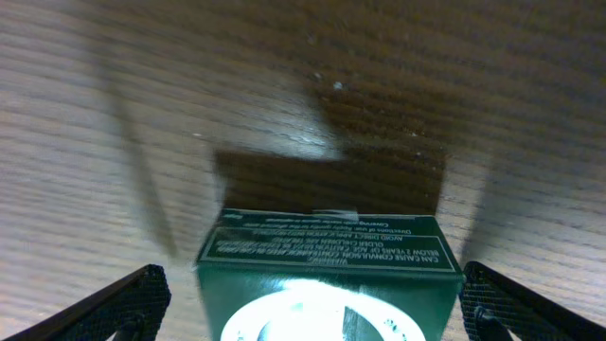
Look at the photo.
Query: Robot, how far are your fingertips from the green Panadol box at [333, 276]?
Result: 0.029 metres
